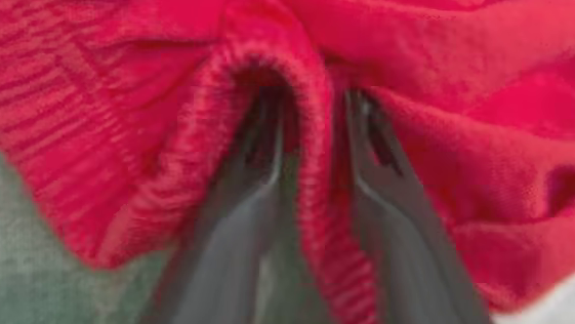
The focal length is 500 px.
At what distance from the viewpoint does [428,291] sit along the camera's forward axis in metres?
0.07

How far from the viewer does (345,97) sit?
95 millimetres

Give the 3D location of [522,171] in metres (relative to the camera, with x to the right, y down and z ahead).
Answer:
(0.044, 0.002, 0.095)

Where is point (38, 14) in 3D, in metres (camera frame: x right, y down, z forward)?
(-0.041, -0.024, 0.080)

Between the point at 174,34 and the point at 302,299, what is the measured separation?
0.06 m

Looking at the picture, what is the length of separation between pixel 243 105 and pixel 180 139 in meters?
0.01

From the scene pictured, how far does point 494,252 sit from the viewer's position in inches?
3.78

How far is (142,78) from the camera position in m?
0.09

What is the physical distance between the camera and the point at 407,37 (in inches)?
3.61

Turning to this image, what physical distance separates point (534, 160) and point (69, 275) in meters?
0.09

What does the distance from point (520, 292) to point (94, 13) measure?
0.09 metres

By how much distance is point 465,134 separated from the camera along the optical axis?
0.10 meters

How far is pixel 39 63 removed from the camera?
0.269 feet

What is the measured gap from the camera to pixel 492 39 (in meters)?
0.09

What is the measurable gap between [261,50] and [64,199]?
1.65 inches

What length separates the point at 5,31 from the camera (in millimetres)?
80

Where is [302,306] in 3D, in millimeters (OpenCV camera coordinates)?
(3, 28, 105)
